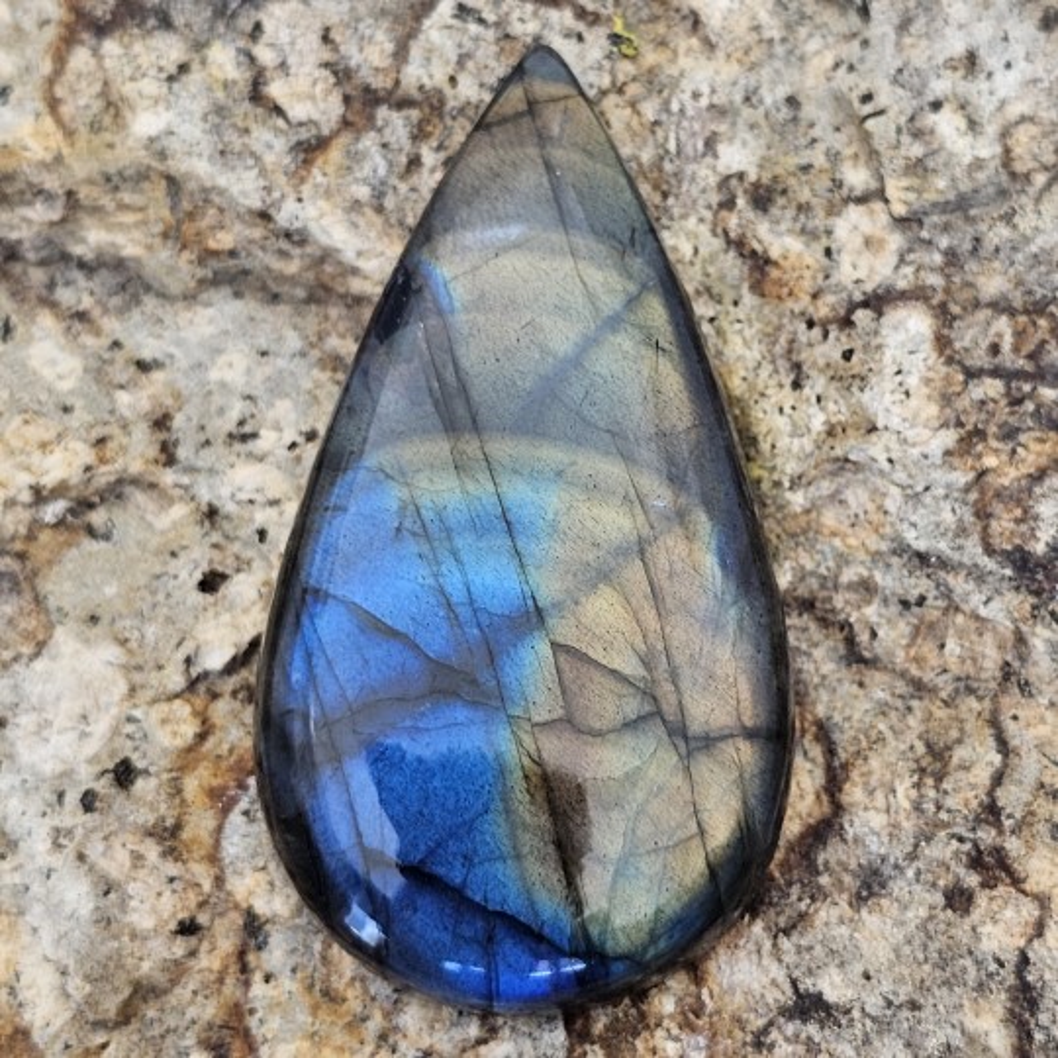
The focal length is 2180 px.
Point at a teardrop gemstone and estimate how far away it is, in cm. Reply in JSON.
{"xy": [524, 596], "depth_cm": 10.8}
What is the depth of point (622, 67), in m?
0.122
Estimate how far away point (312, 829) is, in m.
0.106
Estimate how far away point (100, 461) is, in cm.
11.6
